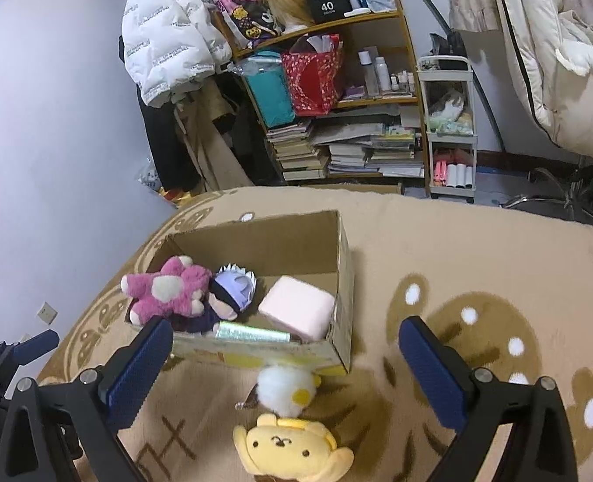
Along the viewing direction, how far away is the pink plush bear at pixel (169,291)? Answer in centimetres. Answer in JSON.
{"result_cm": 28.7}

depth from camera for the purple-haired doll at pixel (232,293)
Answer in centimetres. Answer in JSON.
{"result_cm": 32.3}

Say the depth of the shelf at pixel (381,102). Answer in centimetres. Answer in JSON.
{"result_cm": 84.8}

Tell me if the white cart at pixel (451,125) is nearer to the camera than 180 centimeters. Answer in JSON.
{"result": true}

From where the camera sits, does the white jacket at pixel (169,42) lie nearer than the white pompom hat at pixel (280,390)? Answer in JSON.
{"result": false}

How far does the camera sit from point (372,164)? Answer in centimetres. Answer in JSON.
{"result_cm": 107.5}

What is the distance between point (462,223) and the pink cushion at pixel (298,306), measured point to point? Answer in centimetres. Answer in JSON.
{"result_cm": 28.3}

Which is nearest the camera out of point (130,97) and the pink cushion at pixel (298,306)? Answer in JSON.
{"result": "pink cushion at pixel (298,306)"}

